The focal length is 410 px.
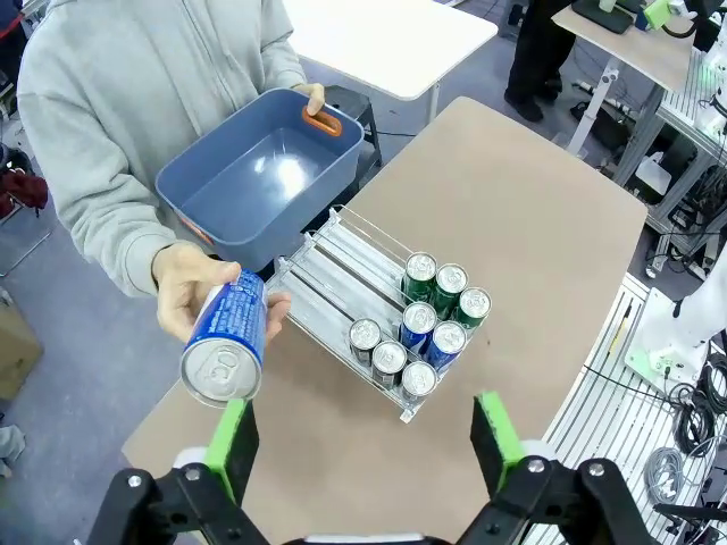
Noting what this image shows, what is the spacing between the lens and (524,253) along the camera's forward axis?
0.818 metres

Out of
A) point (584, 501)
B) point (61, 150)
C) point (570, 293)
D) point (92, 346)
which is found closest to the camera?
point (584, 501)

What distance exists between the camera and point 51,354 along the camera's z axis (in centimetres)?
160.2

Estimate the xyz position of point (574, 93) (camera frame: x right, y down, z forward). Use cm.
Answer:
(144.5, -126.3, 238.6)

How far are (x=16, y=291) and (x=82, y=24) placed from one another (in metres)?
2.205

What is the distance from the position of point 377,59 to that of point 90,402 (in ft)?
6.013

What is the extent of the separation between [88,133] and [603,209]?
1.061 metres

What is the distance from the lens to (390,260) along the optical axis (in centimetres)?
80.7

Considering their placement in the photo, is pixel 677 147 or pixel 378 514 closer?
pixel 378 514

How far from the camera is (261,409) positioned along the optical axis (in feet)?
2.267

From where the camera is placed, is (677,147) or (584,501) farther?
(677,147)

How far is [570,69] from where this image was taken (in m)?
2.525

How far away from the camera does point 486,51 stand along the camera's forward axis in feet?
8.434

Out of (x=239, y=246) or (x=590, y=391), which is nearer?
(x=239, y=246)

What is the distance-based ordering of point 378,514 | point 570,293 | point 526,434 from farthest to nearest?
point 570,293 > point 526,434 > point 378,514

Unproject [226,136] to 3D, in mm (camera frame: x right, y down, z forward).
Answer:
(-233, -232, 630)

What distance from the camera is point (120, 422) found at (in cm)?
147.5

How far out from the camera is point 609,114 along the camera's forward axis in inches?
90.37

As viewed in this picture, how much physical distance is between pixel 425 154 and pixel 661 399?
0.849 metres

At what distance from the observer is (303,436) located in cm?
67.0

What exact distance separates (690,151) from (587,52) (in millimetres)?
1471

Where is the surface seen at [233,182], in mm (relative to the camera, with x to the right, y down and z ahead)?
(-227, -160, 663)

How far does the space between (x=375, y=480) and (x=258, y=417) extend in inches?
9.24
